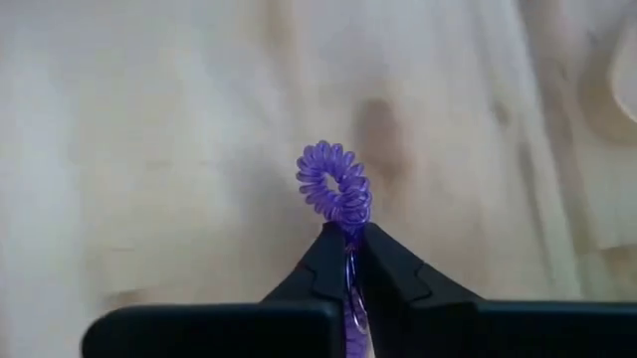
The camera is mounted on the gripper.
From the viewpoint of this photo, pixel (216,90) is 0.123 m away.
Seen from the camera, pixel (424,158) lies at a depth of 0.121 m.
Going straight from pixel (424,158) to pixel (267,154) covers 0.059 m.
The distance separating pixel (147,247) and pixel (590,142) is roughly 0.171 m.
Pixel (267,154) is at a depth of 0.122 m.
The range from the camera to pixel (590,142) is 0.120 m.
